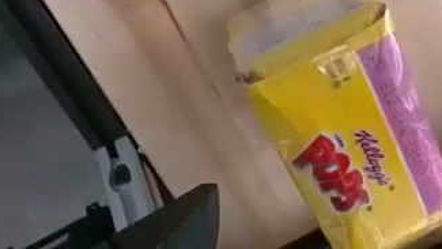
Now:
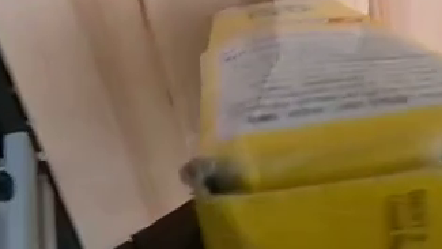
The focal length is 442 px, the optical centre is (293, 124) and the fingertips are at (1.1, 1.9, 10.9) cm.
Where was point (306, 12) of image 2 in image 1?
out of view
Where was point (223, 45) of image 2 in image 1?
[238, 33]
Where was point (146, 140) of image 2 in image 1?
[205, 123]
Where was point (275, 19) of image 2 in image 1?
[267, 9]
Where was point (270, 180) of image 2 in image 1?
[271, 72]
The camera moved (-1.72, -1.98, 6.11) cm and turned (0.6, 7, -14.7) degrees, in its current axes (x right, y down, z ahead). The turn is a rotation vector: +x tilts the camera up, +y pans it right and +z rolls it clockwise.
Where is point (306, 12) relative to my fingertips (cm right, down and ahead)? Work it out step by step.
Same point in image 1: out of view, so can't triangulate
Depth by eye ≈ 13.8 cm
Right of the camera = (x - centre x) × depth / focal length = (306 - 293) × 13.8 / 442 = 0.4 cm
Down from the camera = (y - centre y) × depth / focal length = (12 - 124) × 13.8 / 442 = -3.5 cm
From the fingertips = (right, down, depth) - fingertips = (0.4, -3.5, 13.8) - (1.1, 1.9, 10.9) = (-0.7, -5.4, 2.9) cm
Would the fingertips close on that exact spot? no
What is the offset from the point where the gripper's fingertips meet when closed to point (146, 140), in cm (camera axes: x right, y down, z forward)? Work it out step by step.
Same point in image 1: (205, 123)
Lens distortion: small
With the camera's turn undone = (205, 123) rotated by (-0.6, -7, 14.7) degrees = (150, 98)
Shift in y = 98 - 140 = -42 px
Pixels from centre = 98 - 124 = -26 px
Depth = (focal length × move down - pixels from centre × move ahead) / shift = (442 × (-1.98) - (-26) × 6.11) / (-42) = (-875.16 - (-158.86)) / (-42) = -716.3 / (-42) = 17.1 cm
Right of the camera = (x - centre x) × depth / focal length = (146 - 293) × 17.1 / 442 = -5.7 cm
Down from the camera = (y - centre y) × depth / focal length = (140 - 124) × 17.1 / 442 = 0.6 cm
From the fingertips = (right, down, depth) - fingertips = (-5.7, 0.6, 17.1) - (1.1, 1.9, 10.9) = (-6.8, -1.3, 6.2) cm
Would the fingertips close on that exact spot? no
